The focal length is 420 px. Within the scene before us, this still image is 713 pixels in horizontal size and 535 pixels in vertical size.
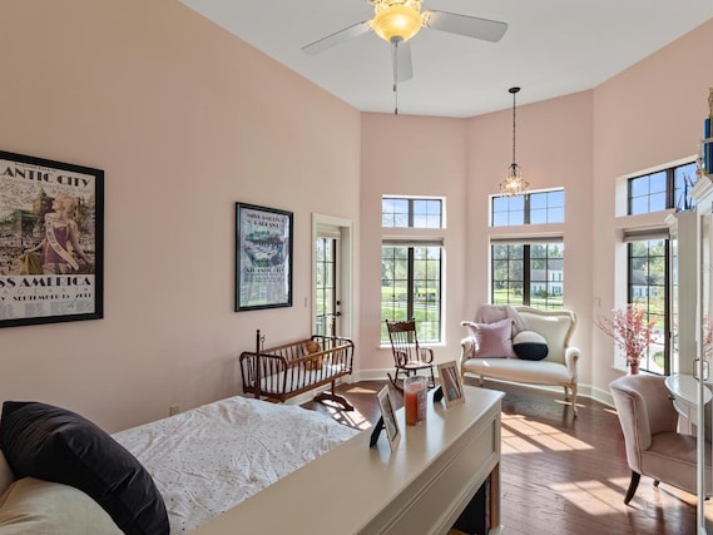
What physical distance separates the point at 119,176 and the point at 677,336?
14.3 feet

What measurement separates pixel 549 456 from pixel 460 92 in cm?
399

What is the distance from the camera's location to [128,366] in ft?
9.71

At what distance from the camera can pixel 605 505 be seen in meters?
2.72

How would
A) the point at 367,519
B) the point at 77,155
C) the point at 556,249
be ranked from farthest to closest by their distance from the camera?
the point at 556,249
the point at 77,155
the point at 367,519

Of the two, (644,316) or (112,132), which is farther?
(644,316)

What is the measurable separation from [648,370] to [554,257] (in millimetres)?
1641

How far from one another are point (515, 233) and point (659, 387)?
3.03m

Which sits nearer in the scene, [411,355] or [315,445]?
[315,445]

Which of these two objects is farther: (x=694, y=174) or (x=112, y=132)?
(x=694, y=174)

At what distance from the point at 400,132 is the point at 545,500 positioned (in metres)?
4.58

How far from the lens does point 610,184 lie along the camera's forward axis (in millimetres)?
4772

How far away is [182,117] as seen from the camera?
333cm

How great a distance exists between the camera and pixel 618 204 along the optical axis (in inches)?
186

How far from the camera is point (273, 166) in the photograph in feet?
14.0

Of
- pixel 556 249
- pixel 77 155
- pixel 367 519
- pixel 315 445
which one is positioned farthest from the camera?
pixel 556 249

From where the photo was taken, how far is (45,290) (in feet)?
8.19

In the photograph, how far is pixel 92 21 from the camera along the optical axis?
2728 millimetres

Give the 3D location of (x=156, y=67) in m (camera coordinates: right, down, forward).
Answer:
(-1.51, -1.51, 3.14)

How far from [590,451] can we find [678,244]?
70.7 inches

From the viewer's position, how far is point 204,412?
2.47 metres

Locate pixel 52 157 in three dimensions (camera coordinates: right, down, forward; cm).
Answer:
(-187, -68, 254)

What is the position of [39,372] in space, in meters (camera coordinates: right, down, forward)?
(-1.90, 0.63, 2.48)
